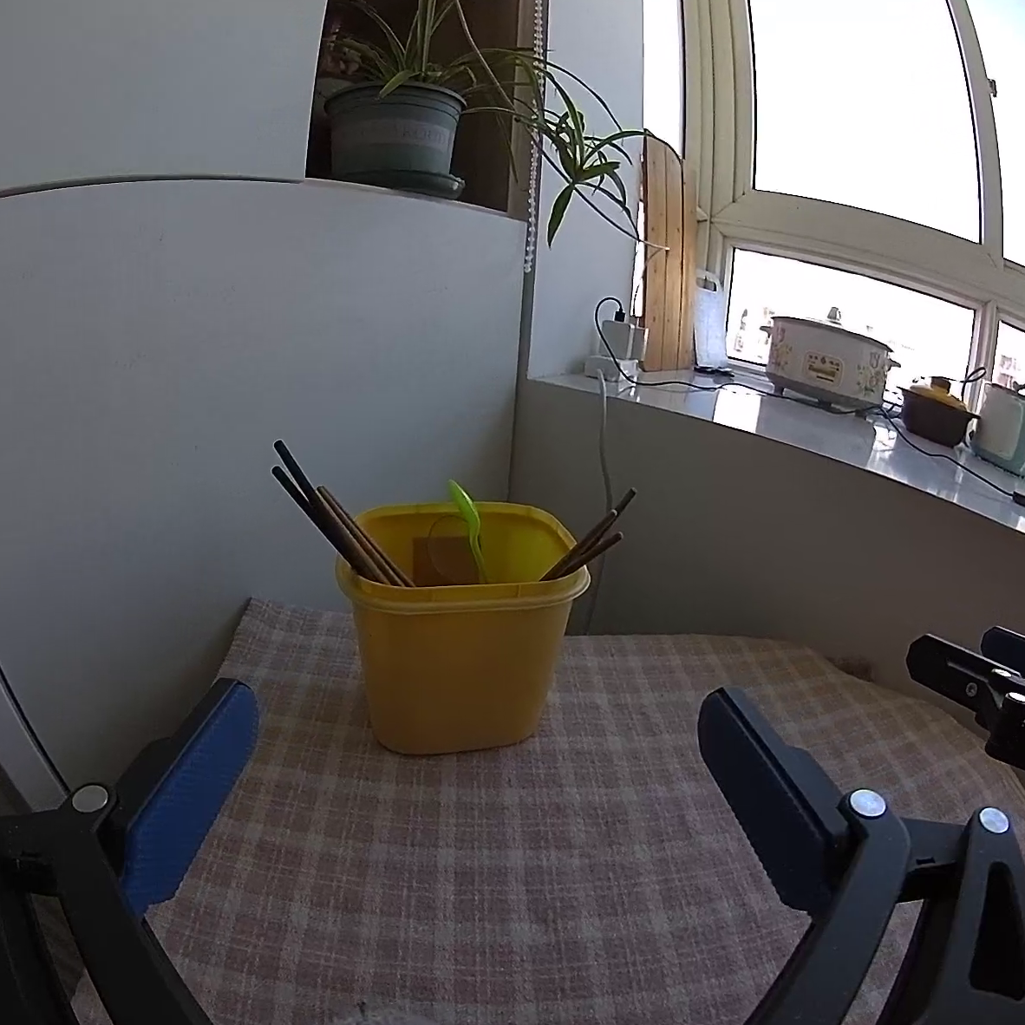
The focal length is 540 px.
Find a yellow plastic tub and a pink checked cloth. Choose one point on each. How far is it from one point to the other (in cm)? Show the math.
Yellow plastic tub: pixel (463, 648), depth ≈ 29.3 cm
Pink checked cloth: pixel (515, 856), depth ≈ 27.1 cm
Offset across the image ≈ 12.8 cm
Depth offset = 29.3 − 27.1 = 2.2 cm
Total distance = √(offset across the image² + depth offset²) = √(12.8² + 2.2²) = 13.0 cm
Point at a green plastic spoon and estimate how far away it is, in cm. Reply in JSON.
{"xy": [469, 522], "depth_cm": 36.6}
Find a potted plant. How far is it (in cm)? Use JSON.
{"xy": [398, 132], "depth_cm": 40.6}
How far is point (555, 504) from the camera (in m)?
0.68
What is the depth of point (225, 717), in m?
0.09
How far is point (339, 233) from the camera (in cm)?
39.4
